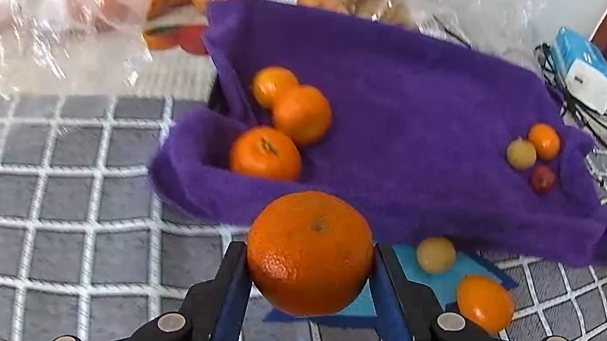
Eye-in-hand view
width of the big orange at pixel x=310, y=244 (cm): 4
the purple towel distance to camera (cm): 31
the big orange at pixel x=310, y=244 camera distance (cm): 10
